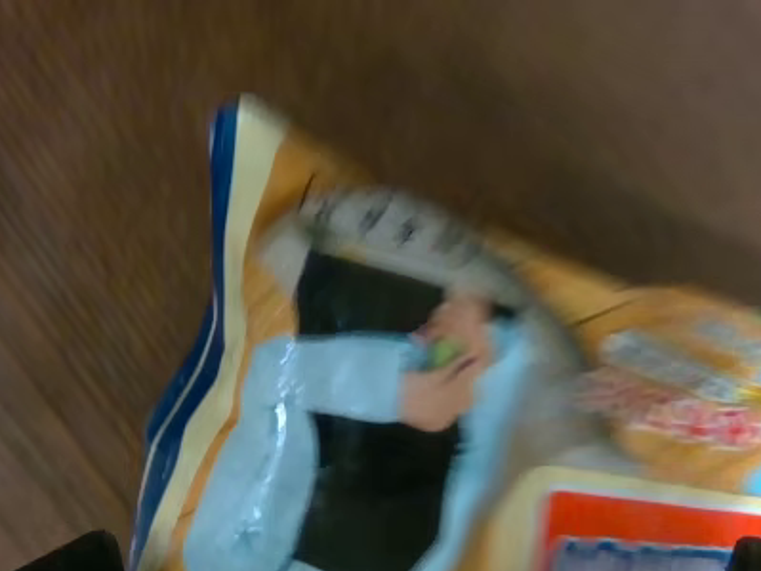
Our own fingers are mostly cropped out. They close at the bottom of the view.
How far apart sideways are the gripper tips and the packet at (x=475, y=436), and in what direction?
right: 0.3 inches
How far must the jaws travel forward to reach the level of the packet at (x=475, y=436)?
0.5 inches
Using the camera on my hand, how far up or down is the packet at (x=475, y=436) from where I point?
up: 0.6 inches
